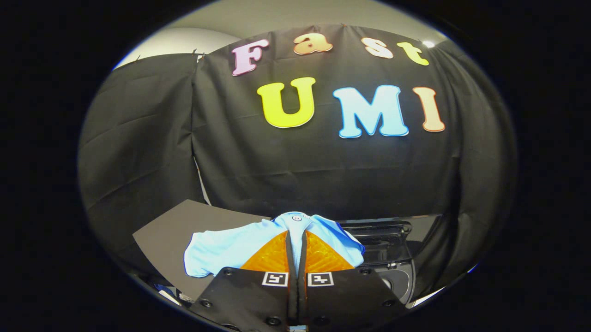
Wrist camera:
Between the surface at <333, 179> and the surface at <285, 143>, what's the distance? A rough figure will do.
Answer: 34 centimeters.
Depth estimate for the surface at <203, 200>, please. A rough figure will do.
Answer: 84 centimeters.
What's the depth of the surface at <285, 143> in this frame? A rough figure will do.
Answer: 80 centimeters.
Camera distance of the surface at <310, 263>? A rough figure will do.
Answer: 8 centimeters.
Along the viewing direction, how far away is the surface at <175, 178>? A rough figure will do.
Answer: 68 centimeters.
